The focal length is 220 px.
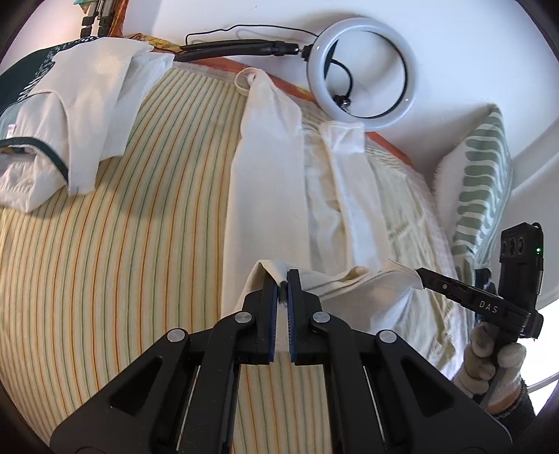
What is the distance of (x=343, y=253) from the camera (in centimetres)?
21.9

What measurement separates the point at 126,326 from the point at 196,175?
136mm

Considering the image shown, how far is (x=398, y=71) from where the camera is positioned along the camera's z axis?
0.342m

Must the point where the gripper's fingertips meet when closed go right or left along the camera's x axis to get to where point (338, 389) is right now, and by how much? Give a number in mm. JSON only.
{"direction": "right", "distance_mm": 17}

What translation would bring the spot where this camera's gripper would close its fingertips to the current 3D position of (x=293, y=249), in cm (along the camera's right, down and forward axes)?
(1.1, -1.0, 5.7)

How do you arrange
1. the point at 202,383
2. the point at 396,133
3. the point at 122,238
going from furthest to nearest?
the point at 396,133 > the point at 122,238 > the point at 202,383

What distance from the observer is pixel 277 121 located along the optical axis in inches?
9.96

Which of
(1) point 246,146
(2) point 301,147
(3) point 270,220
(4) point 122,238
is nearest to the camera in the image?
(4) point 122,238

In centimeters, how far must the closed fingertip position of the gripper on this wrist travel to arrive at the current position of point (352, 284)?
5.2

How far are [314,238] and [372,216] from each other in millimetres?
116

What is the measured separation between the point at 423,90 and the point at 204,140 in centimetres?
53.5

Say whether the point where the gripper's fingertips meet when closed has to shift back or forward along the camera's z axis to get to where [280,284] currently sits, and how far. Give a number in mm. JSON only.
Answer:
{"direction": "back", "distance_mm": 20}

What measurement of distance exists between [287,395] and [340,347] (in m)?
0.115

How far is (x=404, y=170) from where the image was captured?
468 mm

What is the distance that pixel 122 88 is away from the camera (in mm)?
126

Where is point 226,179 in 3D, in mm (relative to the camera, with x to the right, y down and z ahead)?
(-51, -39, 193)

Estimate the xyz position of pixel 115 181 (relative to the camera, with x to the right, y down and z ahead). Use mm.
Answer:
(-136, -33, 137)

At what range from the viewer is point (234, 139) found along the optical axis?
222mm

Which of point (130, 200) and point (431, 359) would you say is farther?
point (431, 359)

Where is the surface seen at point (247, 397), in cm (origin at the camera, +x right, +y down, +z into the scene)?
(-2.4, 12.7, 11.6)

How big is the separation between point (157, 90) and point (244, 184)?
177 millimetres

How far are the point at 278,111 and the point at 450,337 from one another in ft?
1.606

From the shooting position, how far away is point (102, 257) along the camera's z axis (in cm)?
11.1

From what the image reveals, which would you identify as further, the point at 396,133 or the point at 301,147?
the point at 396,133

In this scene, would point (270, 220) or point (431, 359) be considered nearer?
point (270, 220)

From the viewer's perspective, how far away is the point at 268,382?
129 millimetres

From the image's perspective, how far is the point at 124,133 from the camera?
130 millimetres
